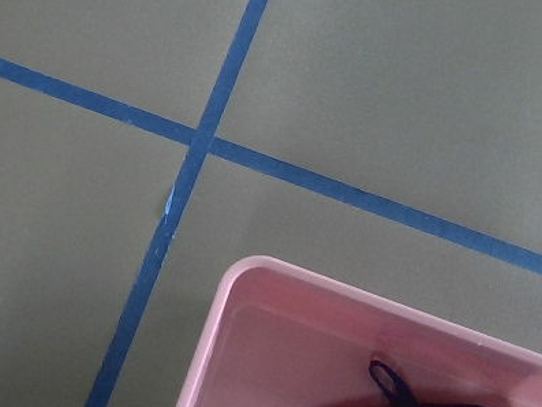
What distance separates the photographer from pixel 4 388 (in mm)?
306

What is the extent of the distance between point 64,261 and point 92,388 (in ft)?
0.214

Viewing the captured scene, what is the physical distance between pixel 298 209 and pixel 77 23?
161 mm

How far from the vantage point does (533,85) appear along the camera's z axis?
36.7 centimetres

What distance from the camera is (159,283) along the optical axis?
0.323 m

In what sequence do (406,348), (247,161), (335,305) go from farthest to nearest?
(247,161) → (406,348) → (335,305)

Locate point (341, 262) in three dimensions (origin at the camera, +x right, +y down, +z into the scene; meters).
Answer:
(0.037, 0.031, 0.335)

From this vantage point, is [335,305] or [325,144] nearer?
[335,305]

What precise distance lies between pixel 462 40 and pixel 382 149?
0.270 ft

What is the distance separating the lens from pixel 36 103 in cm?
33.6

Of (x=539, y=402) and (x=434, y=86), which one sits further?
(x=434, y=86)

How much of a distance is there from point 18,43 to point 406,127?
220mm

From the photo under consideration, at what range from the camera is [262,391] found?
31.5 cm

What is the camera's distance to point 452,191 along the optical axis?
0.349 m

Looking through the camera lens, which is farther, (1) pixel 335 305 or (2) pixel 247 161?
(2) pixel 247 161

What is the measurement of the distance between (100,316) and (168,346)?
0.125 feet

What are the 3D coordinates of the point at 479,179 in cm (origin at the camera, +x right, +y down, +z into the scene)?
(11.4, -1.3, 35.2)

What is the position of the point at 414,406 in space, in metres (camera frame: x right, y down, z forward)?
(0.071, 0.100, 0.316)

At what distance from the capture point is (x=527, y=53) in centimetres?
37.0

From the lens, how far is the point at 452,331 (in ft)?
0.756

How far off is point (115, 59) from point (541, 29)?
246mm

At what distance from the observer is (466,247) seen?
343 mm

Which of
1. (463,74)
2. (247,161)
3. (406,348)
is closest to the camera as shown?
(406,348)
